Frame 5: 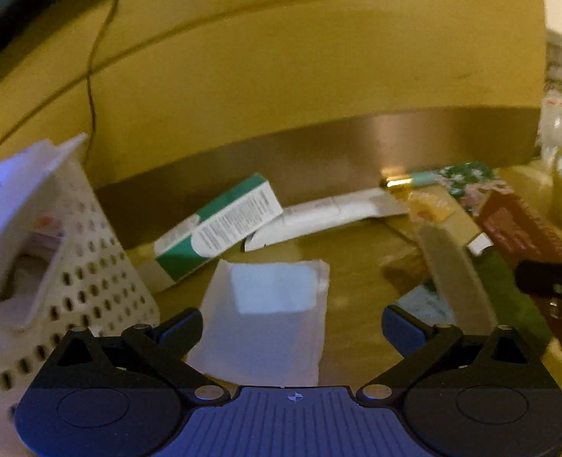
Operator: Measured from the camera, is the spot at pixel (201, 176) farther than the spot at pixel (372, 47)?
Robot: Yes.
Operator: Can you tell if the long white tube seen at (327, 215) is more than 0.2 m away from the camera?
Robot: Yes.
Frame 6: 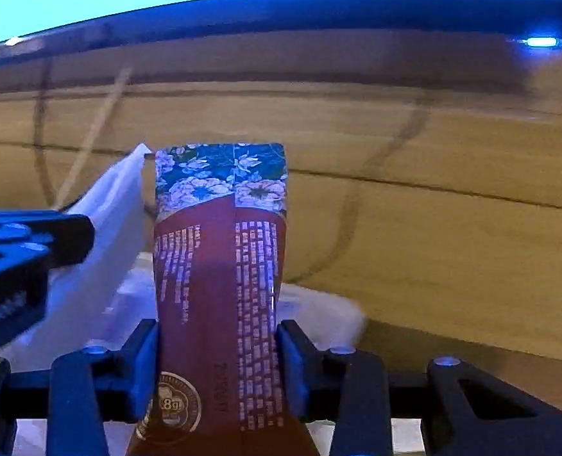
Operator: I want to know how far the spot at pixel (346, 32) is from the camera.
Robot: About 0.297 m.
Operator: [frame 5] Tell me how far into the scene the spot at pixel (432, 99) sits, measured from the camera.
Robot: About 0.236 m.
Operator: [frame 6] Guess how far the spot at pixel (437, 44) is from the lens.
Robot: About 0.272 m.
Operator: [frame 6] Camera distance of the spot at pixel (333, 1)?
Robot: About 0.234 m.
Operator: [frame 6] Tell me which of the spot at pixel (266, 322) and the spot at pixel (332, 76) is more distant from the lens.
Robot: The spot at pixel (332, 76).
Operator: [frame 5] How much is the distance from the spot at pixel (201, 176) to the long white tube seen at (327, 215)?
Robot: About 0.130 m.
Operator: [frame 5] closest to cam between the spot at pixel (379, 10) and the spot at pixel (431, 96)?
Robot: The spot at pixel (379, 10).
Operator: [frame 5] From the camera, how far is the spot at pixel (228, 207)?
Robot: About 0.244 m.
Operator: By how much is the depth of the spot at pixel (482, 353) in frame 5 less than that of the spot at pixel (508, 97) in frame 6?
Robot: 0.199 m.
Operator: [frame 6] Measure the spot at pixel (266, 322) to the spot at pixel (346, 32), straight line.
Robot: About 0.238 m.
